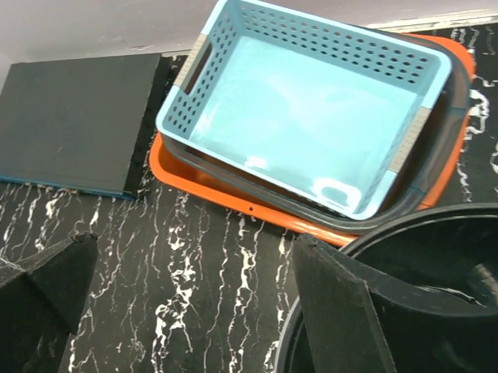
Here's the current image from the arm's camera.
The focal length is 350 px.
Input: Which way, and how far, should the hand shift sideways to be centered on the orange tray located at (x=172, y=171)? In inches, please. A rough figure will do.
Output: left 2 in
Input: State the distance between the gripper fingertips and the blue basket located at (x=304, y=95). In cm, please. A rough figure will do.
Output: 42 cm
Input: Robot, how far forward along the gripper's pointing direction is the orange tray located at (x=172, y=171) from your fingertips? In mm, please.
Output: 302 mm
